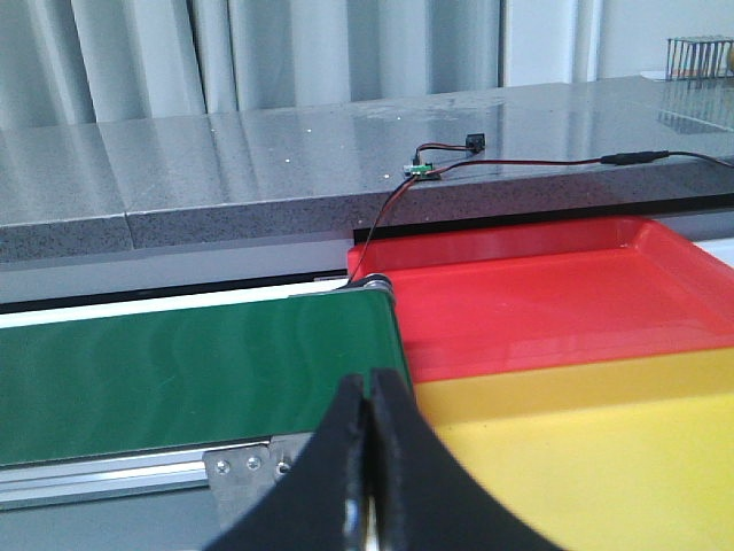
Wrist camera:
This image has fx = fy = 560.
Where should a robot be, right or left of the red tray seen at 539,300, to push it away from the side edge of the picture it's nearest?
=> Right.
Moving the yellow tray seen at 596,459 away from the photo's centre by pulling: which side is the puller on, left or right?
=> Right.
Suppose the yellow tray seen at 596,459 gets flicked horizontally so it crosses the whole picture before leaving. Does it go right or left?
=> Left.
